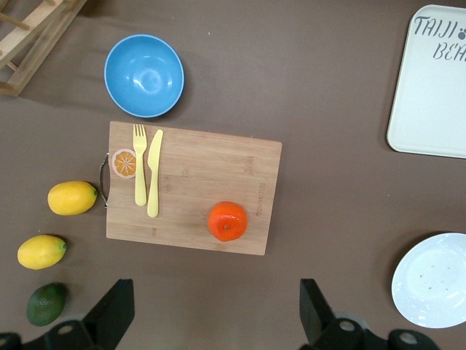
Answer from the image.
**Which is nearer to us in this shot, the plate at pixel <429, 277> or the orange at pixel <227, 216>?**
orange

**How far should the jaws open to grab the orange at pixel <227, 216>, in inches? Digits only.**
2.8

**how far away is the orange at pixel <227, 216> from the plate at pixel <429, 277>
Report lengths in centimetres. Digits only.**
47.8

